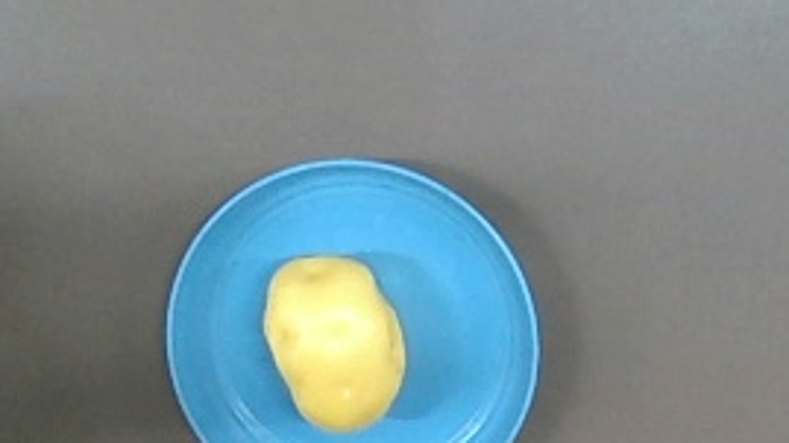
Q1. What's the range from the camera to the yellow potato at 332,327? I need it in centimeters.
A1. Approximately 55.8cm.

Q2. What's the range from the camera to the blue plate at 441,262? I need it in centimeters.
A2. Approximately 59.8cm.

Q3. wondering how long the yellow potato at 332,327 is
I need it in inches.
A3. Approximately 3.6in.

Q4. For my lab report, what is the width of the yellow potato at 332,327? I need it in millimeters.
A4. Approximately 64mm.

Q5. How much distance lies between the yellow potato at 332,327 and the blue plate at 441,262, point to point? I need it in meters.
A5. Approximately 0.071m.

